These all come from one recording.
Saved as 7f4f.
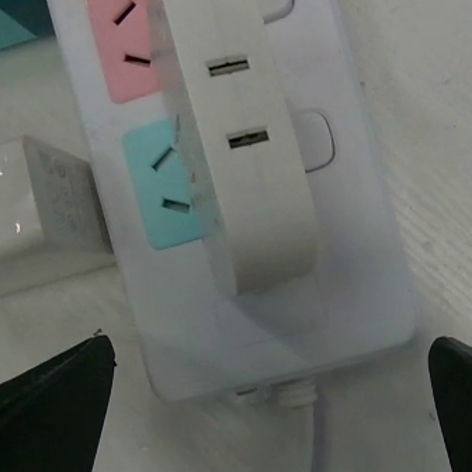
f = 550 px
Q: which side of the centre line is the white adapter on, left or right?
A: Left.
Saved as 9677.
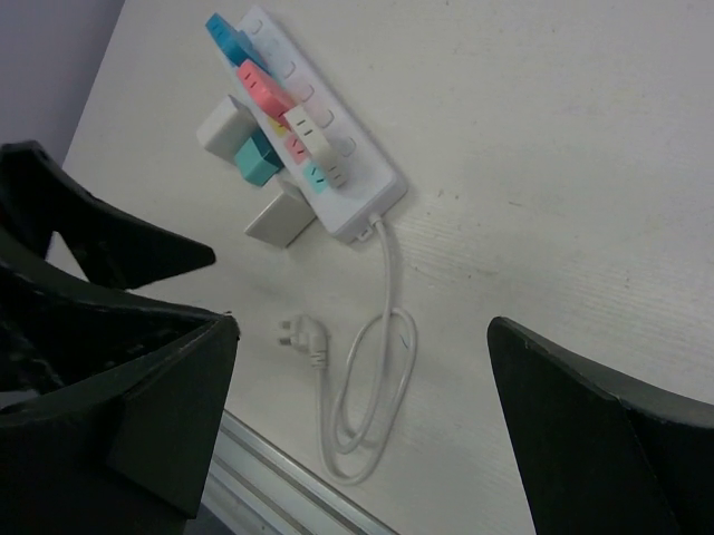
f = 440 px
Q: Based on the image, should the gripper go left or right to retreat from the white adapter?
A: Right.
